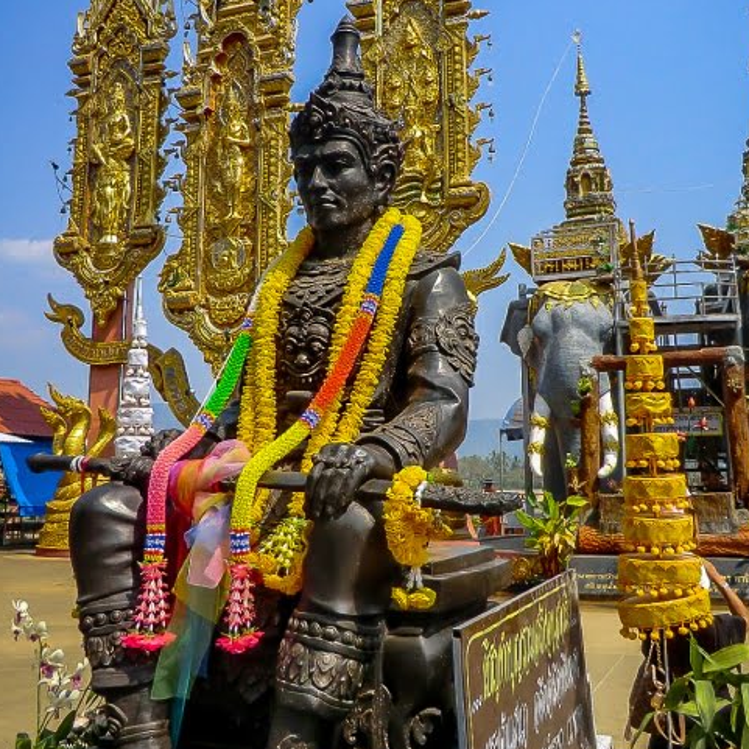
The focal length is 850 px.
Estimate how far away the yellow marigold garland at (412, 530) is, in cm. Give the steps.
Opposite edges: (409, 466), (425, 611)
True size ≈ 36.0 cm
Size in the image = √((425 − 409)² + (611 − 466)²) = 146 px
Depth = focal length × true size ÷ size in the image = 850 × 36.0 ÷ 146 = 209.6 cm
